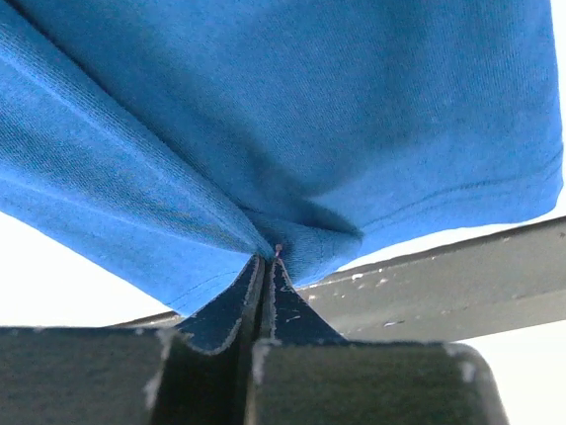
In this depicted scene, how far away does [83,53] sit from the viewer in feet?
0.383

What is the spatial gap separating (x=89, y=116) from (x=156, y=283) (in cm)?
10.8

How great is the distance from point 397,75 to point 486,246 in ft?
0.390

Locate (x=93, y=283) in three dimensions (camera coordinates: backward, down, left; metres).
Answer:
(-0.217, 0.040, 0.108)

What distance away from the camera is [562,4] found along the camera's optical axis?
11.3 cm

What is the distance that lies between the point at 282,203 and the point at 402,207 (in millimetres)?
54

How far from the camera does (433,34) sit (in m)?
0.114

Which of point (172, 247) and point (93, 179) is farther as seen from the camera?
point (172, 247)

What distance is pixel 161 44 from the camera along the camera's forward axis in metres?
0.115

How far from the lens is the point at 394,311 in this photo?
246 millimetres

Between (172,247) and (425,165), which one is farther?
(172,247)

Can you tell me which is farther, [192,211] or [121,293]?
[121,293]

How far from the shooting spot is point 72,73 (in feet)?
0.377

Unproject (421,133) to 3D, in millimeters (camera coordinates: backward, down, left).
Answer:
(-140, -28, -50)

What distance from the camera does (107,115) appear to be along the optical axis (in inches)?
4.84

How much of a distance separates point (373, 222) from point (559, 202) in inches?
3.48

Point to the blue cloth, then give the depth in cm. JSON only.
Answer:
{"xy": [314, 108], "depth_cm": 13.1}

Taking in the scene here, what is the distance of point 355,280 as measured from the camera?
221 millimetres
